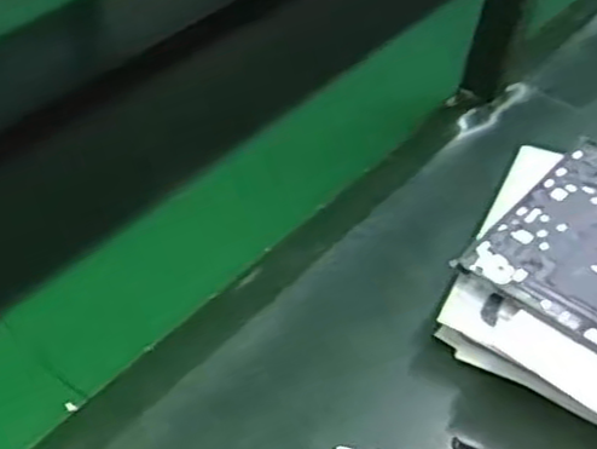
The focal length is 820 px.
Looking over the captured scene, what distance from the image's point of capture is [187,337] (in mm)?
671

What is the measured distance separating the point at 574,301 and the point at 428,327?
11.5 cm

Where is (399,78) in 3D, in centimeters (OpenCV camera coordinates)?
(11.3, -16.9, 101.9)

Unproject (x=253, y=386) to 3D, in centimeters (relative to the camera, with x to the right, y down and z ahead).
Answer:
(-3.6, 12.7, 64.1)

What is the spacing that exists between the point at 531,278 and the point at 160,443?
333 millimetres

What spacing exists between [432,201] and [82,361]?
0.39 meters

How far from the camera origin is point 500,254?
73.0 cm

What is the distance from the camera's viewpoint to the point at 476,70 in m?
0.98

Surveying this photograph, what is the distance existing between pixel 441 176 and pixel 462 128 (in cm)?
13.8

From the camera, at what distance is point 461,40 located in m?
0.94

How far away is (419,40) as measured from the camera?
0.98 meters

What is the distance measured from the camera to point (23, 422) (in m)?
0.60

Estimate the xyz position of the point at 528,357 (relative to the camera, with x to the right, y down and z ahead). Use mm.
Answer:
(172, 103, 662)

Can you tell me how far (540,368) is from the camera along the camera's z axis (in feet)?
2.15

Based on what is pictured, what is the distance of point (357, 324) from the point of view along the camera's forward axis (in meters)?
0.71

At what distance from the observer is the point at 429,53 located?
977 mm
